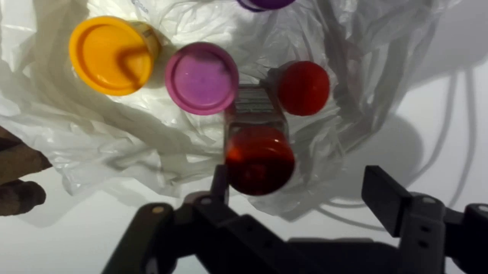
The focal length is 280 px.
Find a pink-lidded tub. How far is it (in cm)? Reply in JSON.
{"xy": [202, 77], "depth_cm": 19.2}
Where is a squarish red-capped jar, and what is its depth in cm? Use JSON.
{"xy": [259, 150], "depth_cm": 15.8}
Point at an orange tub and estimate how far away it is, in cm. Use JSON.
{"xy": [112, 53], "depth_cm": 18.3}
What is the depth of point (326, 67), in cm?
24.0
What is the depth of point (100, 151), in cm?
19.1
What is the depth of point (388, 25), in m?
0.205
